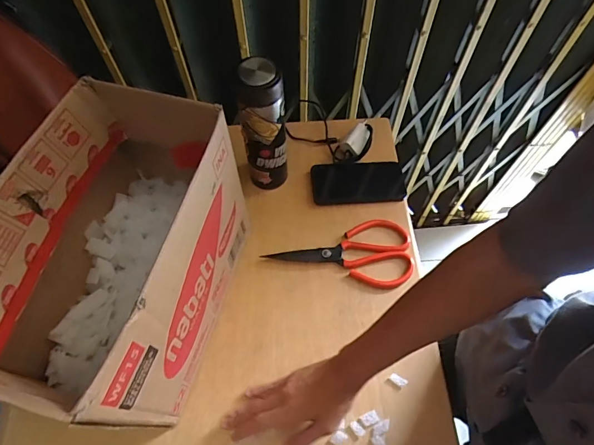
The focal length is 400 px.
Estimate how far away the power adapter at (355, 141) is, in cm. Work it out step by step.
Opposite edges: (336, 160), (371, 126)
Physical size: about 8.5 cm
Size in pixels = sqrt((371 - 336)^2 + (160 - 126)^2) = 49 px
Depth = focal length * physical size / size in pixels = 400 * 8.5 / 49 = 69.4 cm
